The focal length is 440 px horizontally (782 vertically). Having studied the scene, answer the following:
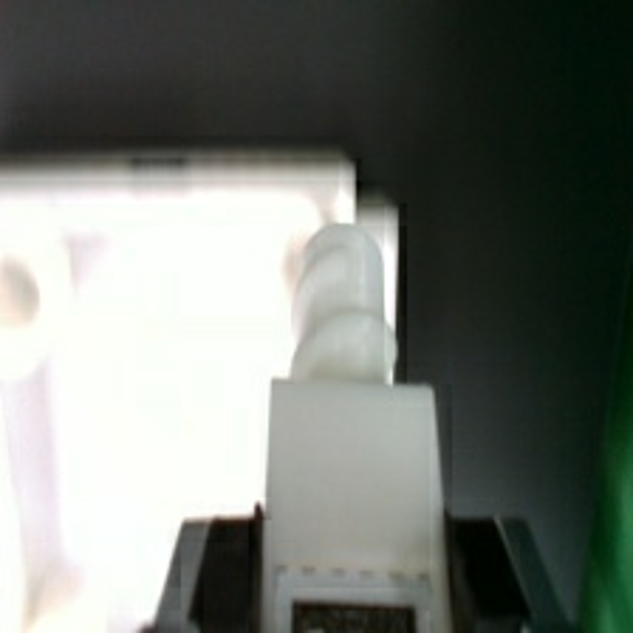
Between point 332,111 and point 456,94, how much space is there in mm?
63

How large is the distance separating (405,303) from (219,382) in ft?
0.323

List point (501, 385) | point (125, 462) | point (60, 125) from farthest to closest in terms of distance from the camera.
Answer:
point (501, 385)
point (125, 462)
point (60, 125)

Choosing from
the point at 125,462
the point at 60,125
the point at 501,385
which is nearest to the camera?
the point at 60,125

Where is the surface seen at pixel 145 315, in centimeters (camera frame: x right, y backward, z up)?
(-8.3, -21.1, -0.1)

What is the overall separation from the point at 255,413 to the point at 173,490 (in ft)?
0.153

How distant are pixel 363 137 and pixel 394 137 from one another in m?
0.016

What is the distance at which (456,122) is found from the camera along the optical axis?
0.223 meters

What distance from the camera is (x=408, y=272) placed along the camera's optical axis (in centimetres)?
23.1

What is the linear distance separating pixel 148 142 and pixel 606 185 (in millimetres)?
235

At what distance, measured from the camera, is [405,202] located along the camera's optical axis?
0.225 m

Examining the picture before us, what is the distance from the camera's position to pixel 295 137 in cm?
21.1

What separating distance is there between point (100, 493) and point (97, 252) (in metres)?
0.068

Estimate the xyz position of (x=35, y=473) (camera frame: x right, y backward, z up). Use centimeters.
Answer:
(-13.7, -21.4, -4.3)

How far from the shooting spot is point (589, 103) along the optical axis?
0.764ft

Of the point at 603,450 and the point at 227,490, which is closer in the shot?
the point at 227,490

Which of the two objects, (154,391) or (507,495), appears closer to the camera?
(154,391)

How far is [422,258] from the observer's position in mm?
231

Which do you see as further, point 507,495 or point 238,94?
point 507,495

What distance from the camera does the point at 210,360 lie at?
0.720 ft

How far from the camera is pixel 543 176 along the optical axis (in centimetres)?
23.5

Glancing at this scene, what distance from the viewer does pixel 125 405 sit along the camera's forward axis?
0.710 ft

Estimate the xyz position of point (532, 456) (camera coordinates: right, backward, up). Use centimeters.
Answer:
(12.5, -26.4, -4.8)
